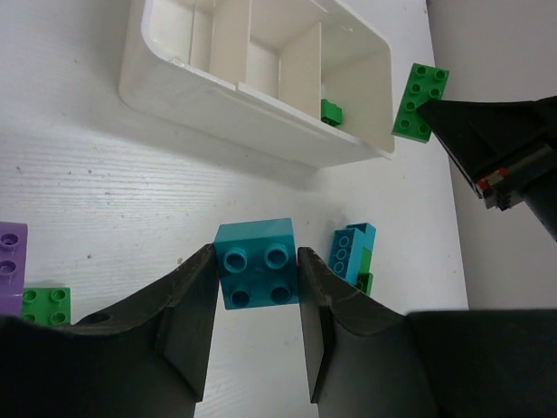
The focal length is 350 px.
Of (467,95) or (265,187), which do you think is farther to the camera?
(467,95)

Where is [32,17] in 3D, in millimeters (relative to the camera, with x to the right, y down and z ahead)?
(-175, -136, 251)

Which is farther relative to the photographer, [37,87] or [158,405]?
[37,87]

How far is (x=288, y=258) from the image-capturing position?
14.1 centimetres

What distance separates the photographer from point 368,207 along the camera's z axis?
486mm

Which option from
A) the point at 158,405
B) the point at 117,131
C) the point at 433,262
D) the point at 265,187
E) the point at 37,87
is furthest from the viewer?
the point at 433,262

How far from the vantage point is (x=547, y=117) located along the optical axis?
235 millimetres

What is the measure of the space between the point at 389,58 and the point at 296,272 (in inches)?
13.16

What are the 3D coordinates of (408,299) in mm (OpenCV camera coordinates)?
(193, 134, 521)

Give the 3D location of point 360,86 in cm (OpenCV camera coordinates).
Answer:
(9.5, -14.2, 41.3)

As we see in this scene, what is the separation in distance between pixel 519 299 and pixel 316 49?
577 mm

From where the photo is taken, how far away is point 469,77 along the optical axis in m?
0.705

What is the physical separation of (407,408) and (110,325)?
0.175ft

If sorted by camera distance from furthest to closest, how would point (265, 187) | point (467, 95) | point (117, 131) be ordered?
point (467, 95) → point (265, 187) → point (117, 131)

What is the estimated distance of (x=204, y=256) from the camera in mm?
125

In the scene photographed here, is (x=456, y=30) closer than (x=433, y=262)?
No

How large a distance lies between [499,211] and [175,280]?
27.98 inches

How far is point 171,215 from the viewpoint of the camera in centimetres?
29.7

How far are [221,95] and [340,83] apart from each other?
0.747 ft

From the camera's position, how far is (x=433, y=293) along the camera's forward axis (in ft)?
1.890

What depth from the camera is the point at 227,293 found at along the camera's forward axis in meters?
0.144

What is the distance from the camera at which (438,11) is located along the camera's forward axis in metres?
0.758

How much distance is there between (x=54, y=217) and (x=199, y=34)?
0.213 metres
